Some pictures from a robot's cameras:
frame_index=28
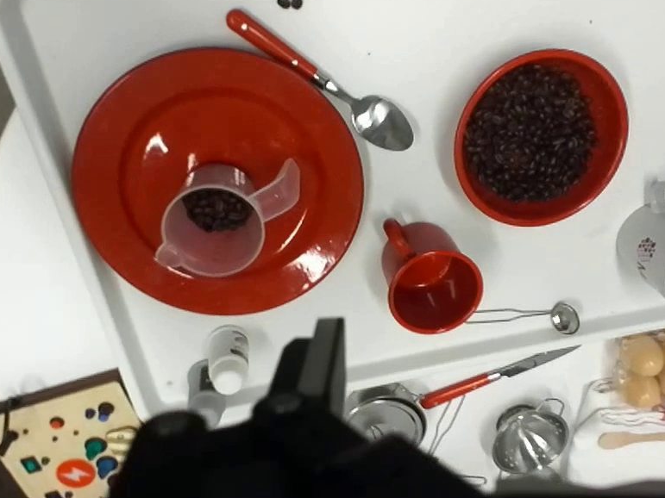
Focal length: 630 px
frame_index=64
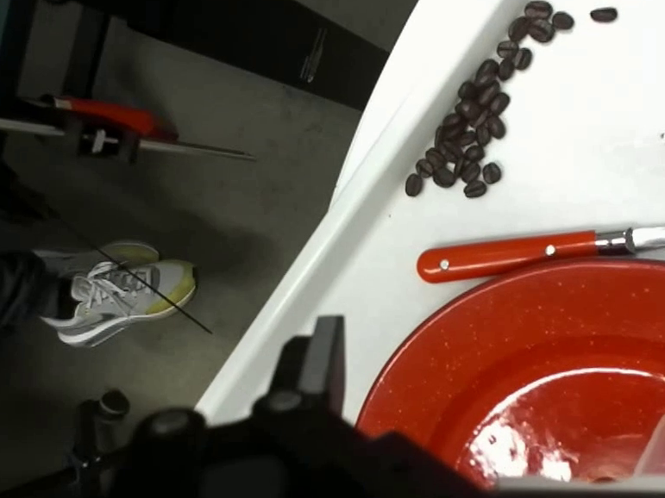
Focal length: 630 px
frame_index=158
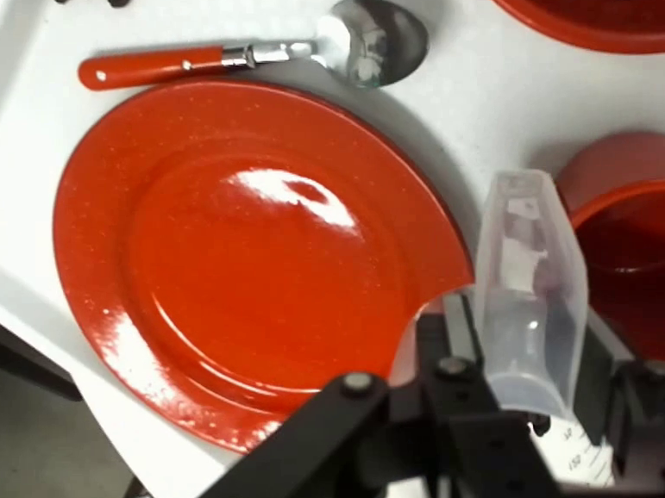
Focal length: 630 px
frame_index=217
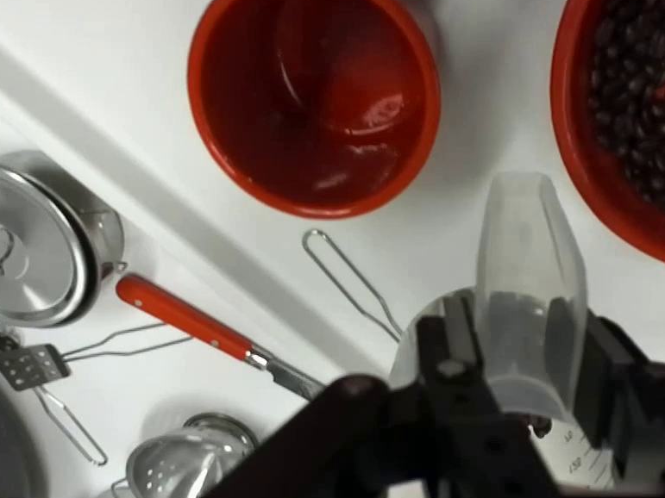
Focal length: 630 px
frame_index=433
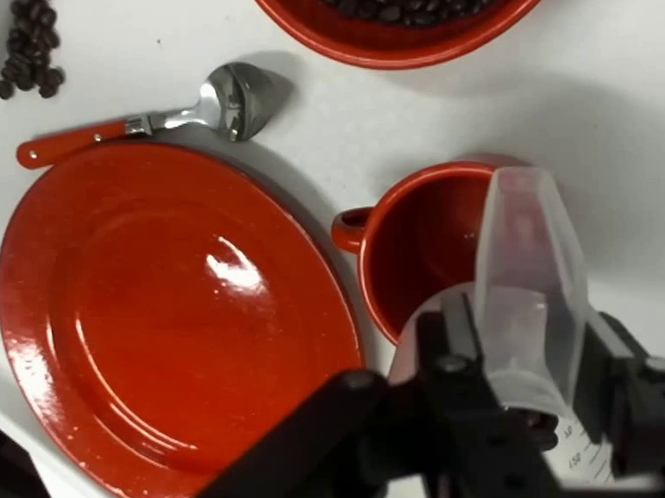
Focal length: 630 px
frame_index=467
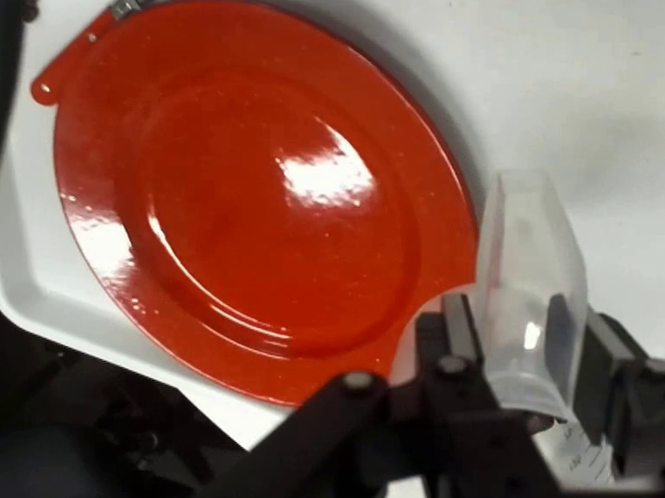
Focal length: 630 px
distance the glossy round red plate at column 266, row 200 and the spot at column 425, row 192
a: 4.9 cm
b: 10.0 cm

b

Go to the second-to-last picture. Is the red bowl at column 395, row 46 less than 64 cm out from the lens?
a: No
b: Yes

b

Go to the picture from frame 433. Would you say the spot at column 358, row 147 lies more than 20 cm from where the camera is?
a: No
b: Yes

b

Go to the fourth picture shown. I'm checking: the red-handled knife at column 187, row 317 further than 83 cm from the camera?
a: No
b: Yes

a

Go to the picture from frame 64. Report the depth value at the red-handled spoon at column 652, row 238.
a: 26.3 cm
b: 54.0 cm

a

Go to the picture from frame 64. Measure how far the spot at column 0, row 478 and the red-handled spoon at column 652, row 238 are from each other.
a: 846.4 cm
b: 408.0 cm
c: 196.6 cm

c

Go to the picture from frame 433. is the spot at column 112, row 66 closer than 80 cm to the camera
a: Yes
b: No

a

